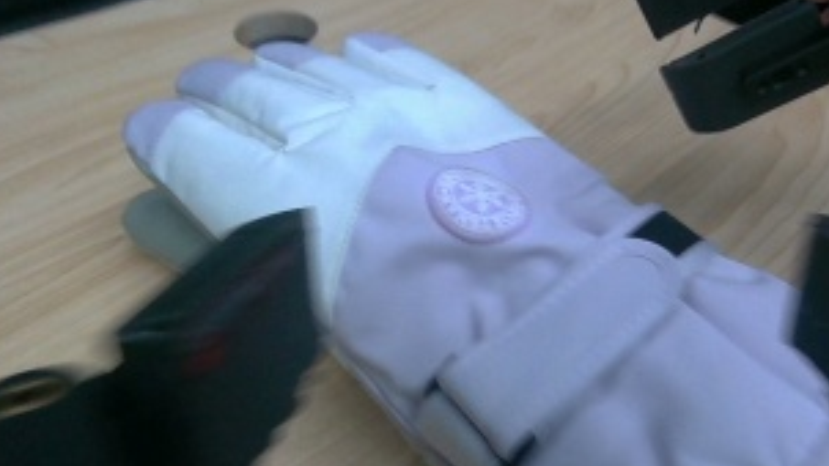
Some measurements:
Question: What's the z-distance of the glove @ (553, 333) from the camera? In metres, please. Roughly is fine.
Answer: It's 0.15 metres away.

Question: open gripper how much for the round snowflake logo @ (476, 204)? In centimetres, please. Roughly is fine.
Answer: Maybe 3 centimetres.

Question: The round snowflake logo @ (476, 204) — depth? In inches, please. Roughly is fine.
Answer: Roughly 7 inches.

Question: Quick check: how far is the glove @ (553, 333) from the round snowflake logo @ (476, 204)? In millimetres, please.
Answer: 43 millimetres or so.

